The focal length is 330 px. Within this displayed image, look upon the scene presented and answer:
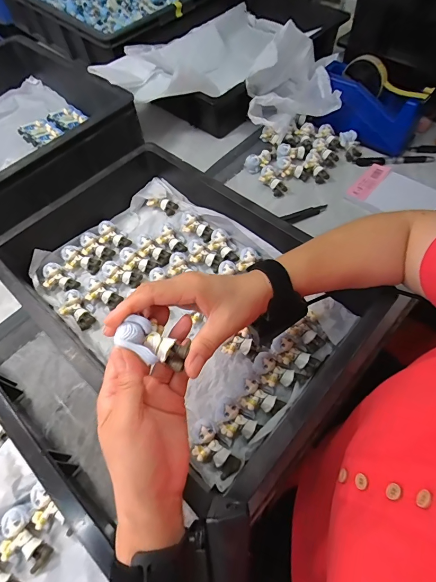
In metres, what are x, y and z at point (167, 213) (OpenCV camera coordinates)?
(-0.090, -0.137, 0.567)

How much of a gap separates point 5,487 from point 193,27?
0.88m

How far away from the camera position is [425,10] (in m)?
0.42

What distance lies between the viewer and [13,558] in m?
0.34

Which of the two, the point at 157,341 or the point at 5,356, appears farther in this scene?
the point at 5,356

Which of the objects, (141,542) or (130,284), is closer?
(141,542)

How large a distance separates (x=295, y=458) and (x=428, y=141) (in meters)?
0.54

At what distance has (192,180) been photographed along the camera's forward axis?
518mm

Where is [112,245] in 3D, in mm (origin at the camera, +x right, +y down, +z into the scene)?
(-173, -75, 529)

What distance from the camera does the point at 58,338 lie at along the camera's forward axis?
1.204 ft

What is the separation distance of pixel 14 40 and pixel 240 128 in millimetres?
507

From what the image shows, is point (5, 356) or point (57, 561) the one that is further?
point (5, 356)

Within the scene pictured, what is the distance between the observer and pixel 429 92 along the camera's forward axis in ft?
1.56

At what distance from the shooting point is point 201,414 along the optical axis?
1.305 feet

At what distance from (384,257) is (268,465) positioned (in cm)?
23.0

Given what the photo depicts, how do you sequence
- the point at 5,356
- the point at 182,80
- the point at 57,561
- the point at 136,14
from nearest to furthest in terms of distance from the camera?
the point at 57,561 < the point at 5,356 < the point at 182,80 < the point at 136,14

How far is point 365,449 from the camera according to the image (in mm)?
280

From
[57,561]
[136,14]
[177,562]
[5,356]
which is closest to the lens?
[177,562]

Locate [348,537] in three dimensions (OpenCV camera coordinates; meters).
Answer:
(0.098, 0.184, 0.252)

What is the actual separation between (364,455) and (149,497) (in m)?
0.18

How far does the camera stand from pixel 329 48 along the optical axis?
62.9 cm

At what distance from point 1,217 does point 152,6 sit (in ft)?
2.13

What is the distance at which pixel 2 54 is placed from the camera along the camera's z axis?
0.66 m
